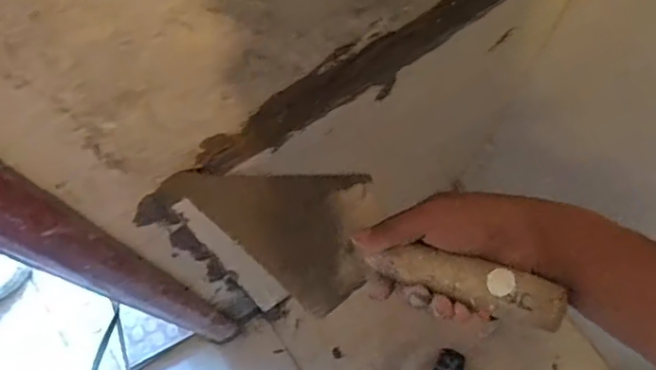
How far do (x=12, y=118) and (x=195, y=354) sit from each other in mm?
1082

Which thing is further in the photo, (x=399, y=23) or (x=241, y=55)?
(x=399, y=23)

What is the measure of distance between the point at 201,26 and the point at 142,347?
3.624 ft

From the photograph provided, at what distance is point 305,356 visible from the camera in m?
1.39

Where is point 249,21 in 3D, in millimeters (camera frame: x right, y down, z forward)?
(-59, -123, 451)

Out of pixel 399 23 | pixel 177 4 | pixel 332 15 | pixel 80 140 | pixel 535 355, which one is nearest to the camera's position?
pixel 177 4

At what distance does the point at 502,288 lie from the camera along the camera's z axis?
1.309 ft

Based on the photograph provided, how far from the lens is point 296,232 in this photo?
52.5cm

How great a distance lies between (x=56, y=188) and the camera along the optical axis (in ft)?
1.56

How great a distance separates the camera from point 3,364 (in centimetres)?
134.3

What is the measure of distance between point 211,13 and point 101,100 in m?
0.10

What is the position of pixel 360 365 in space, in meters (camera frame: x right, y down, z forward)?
(0.076, 0.418, 1.386)

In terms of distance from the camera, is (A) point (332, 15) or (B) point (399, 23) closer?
(A) point (332, 15)

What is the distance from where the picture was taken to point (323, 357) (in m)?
1.39

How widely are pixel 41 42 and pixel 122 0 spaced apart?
51 mm

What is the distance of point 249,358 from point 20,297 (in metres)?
0.54

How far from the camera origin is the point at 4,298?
1355 millimetres

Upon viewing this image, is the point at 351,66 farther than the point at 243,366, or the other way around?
the point at 243,366

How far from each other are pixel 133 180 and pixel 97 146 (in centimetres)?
8.6

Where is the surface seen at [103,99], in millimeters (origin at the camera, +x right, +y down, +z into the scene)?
(-155, -59, 414)

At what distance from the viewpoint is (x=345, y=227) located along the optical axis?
527 mm

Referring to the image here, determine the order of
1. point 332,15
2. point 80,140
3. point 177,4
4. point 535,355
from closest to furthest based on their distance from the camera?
point 177,4 → point 80,140 → point 332,15 → point 535,355

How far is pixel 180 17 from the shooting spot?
0.40m
